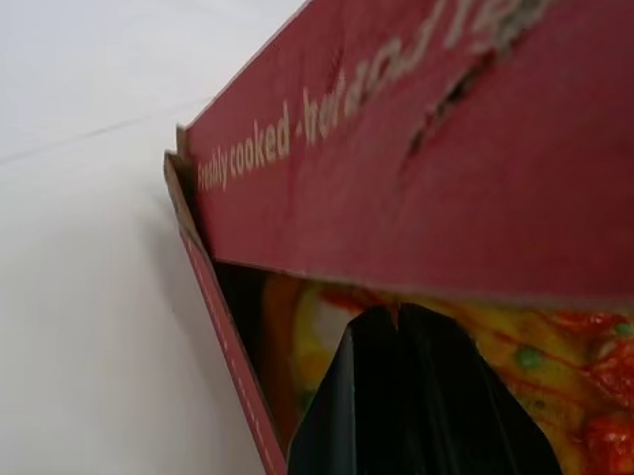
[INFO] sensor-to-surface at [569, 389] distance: 7.6 inches.
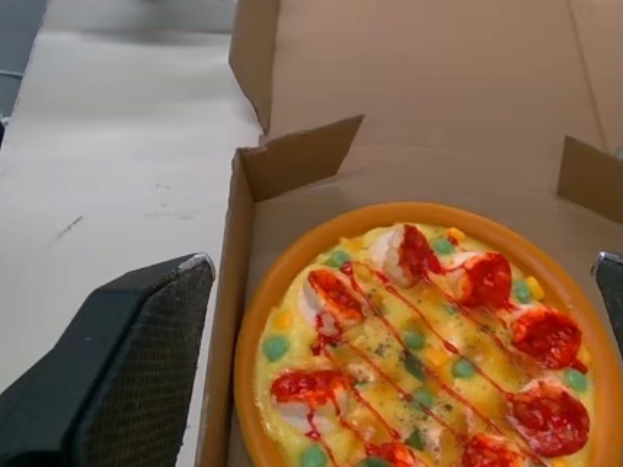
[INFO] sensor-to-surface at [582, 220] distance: 12.2 inches.
